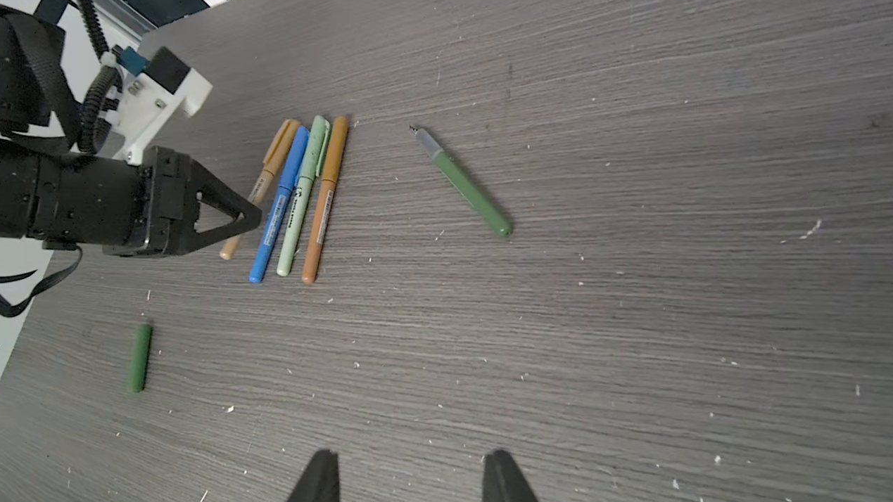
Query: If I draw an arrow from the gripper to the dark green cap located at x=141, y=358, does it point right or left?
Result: Left
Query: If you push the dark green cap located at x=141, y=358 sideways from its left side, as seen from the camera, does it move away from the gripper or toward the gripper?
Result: Toward the gripper
